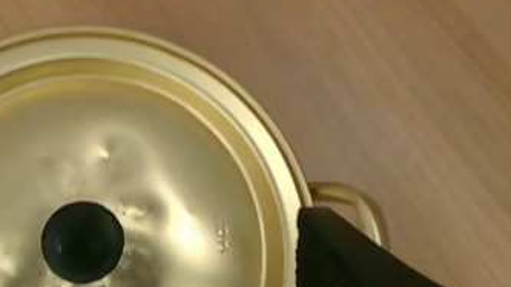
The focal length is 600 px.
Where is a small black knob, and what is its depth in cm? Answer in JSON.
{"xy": [80, 241], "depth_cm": 18.6}
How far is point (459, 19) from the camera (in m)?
0.352
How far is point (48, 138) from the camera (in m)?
0.224
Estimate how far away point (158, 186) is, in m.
0.222
